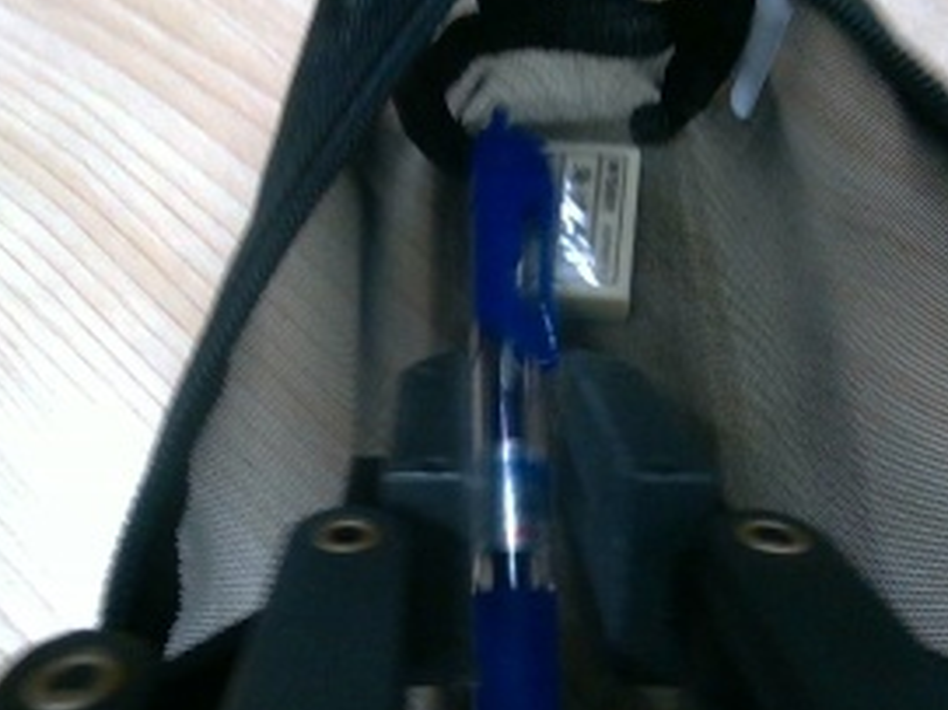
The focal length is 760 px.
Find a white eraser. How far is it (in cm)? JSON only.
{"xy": [596, 229], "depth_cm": 13.7}
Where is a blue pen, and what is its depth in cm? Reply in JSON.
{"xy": [508, 211], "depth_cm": 12.5}
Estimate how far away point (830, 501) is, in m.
0.137
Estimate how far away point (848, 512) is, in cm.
13.6
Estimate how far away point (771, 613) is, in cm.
6.1
